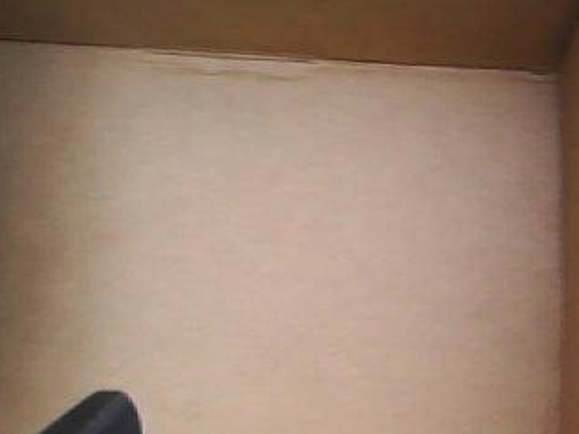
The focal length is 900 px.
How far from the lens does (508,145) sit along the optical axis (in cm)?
32.5

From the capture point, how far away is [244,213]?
337mm

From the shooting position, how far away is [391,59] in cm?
33.7

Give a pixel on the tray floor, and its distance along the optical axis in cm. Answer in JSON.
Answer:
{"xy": [259, 281], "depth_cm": 33.3}

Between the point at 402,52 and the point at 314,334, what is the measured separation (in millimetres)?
107

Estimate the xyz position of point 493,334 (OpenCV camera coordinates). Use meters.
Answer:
(0.073, 0.042, 0.318)

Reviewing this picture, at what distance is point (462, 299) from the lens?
321 millimetres

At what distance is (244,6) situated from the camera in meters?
0.30

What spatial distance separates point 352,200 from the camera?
33.1 centimetres

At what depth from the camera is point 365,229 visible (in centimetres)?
32.9

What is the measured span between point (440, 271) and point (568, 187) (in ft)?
0.18

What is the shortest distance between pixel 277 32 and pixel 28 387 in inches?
6.13

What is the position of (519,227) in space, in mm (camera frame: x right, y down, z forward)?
(83, 4, 321)

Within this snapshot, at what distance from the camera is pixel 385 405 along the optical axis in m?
0.32

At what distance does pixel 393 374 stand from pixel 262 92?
0.12 metres
